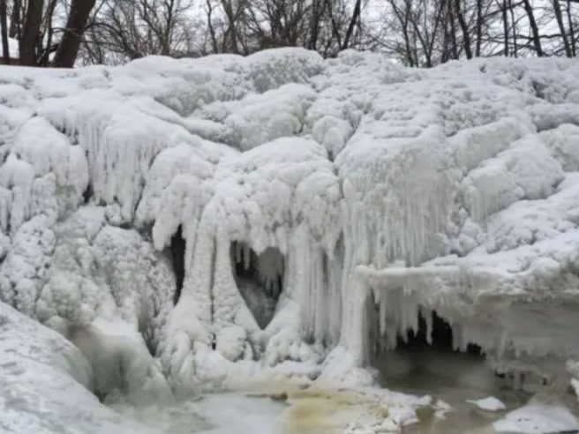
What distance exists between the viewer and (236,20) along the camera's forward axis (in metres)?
23.9

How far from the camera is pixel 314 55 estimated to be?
358 inches

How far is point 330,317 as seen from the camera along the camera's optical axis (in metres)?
6.94

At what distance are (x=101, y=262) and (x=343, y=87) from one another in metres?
3.40

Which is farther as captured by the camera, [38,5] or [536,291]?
[38,5]

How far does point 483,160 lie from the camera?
24.0ft

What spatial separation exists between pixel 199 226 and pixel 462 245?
2.34 metres

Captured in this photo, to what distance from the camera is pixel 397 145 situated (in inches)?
274

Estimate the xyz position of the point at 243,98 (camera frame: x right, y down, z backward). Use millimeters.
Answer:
(-520, -1331, -8485)

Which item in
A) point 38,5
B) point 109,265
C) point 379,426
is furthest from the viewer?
point 38,5

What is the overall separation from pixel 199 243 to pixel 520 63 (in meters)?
4.50

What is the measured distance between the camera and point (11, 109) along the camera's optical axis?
7.25 m

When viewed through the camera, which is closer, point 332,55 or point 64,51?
point 64,51

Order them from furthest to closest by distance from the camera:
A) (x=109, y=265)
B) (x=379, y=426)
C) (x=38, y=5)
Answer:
(x=38, y=5) → (x=109, y=265) → (x=379, y=426)

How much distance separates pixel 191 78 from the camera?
8.45 meters

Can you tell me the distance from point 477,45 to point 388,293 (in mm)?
14222

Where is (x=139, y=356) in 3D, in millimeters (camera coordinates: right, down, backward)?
(-1229, 1151, -6164)

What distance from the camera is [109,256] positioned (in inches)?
265

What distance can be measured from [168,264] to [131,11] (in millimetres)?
17382

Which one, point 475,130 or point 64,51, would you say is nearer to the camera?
point 475,130

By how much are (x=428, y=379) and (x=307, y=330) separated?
1145mm

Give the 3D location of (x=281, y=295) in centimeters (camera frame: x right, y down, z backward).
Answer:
(-7, 73, -712)

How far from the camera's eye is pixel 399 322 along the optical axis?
6.87 meters
